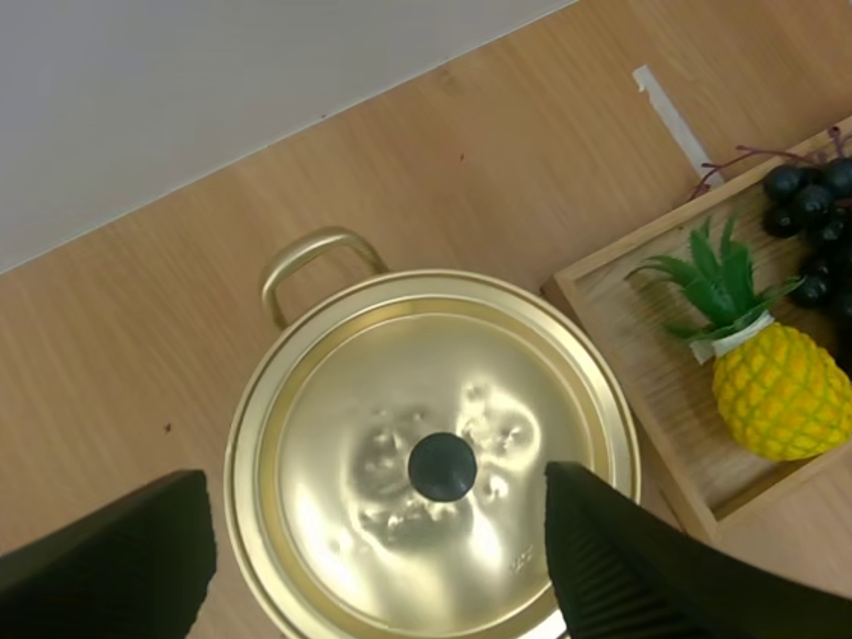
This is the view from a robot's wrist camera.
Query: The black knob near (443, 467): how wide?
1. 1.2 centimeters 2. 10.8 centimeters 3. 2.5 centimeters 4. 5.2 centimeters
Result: 3
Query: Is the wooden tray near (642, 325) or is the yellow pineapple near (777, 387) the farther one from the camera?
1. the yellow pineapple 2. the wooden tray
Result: 2
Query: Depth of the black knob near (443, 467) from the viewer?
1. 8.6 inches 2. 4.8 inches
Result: 1
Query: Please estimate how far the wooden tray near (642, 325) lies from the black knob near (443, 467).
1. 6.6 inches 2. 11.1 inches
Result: 1
